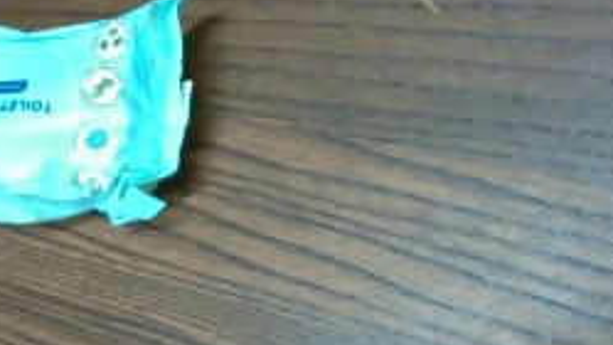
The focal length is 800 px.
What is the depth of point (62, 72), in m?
0.25
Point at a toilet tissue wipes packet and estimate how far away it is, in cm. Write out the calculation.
Position in the image: (40, 126)
Opposite edges: (22, 34), (26, 223)
Apparent span = √((26 − 22)² + (223 − 34)²) = 189 px
Physical span ≈ 6.3 cm
Distance = focal length × physical span ÷ apparent span = 800 × 6.3 ÷ 189 = 26.7 cm
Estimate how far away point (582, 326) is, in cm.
21.6
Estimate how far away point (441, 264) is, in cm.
23.1
